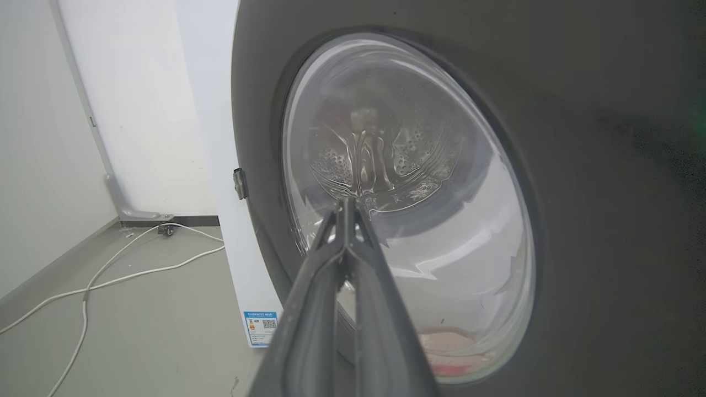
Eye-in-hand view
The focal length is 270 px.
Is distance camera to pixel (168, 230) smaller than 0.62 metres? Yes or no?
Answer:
no
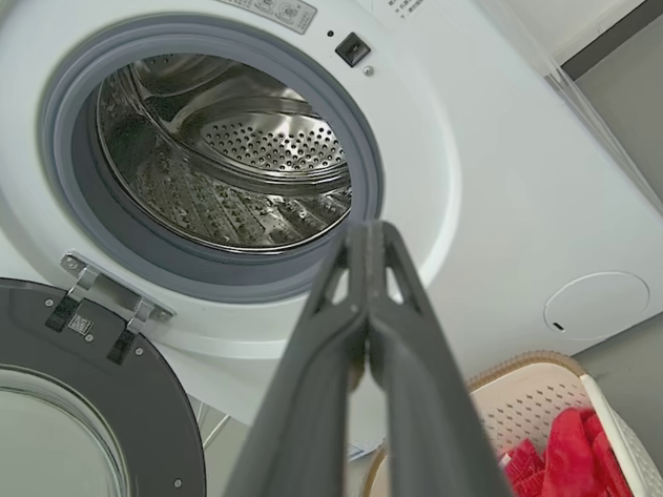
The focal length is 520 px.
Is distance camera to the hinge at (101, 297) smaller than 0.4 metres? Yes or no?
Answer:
no
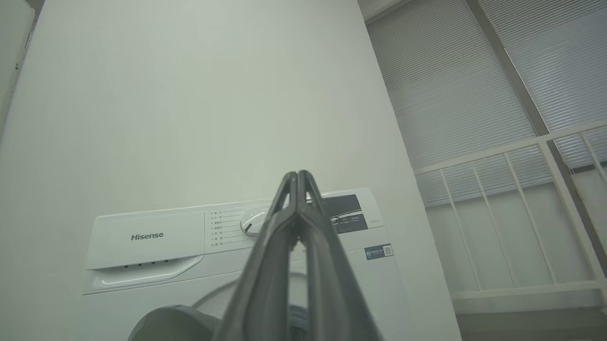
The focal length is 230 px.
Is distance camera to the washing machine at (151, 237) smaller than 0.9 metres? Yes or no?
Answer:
yes
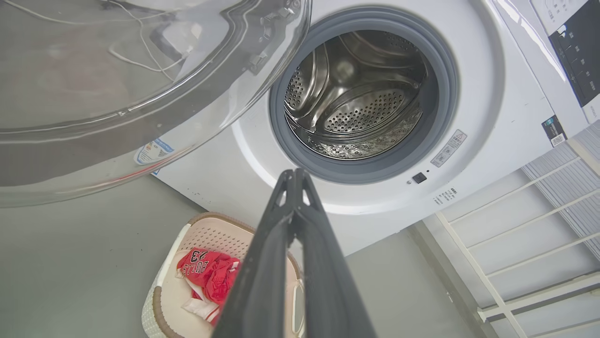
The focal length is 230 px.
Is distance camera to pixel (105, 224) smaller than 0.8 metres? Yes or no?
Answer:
yes
